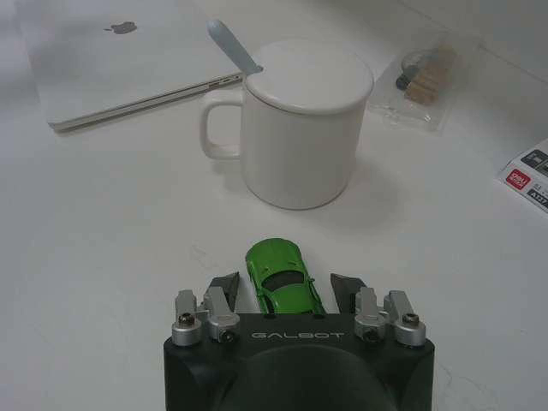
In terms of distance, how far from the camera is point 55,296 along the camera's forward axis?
0.719 ft

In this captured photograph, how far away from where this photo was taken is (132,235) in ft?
0.82

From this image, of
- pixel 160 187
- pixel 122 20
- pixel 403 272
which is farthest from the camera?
pixel 122 20

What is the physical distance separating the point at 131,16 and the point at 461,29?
1.465 ft

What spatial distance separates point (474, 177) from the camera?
29.7cm

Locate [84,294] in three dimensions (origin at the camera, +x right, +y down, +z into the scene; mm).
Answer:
(-123, 58, 220)

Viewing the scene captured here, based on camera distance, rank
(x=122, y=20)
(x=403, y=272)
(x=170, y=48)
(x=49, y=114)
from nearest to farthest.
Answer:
(x=403, y=272)
(x=49, y=114)
(x=170, y=48)
(x=122, y=20)

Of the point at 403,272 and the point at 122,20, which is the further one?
the point at 122,20

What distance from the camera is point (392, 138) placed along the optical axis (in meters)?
0.33

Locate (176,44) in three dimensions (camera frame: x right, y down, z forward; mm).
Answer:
(-112, -195, 398)

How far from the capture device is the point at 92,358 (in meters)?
0.20

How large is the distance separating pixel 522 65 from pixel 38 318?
21.94 inches

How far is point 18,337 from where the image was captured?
0.20 m

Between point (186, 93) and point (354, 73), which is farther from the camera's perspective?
point (186, 93)

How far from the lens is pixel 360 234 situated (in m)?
0.26

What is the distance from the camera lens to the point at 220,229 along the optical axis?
0.26m

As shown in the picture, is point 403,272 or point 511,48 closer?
point 403,272

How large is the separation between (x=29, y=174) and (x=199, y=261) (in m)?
0.18

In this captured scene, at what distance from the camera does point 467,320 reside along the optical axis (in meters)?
0.22

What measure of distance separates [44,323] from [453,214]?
30.5cm

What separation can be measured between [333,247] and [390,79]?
9.07 inches

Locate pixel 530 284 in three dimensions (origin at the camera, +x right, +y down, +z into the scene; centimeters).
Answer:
(18.4, 5.4, 23.5)

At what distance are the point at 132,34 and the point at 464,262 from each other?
1.421 feet
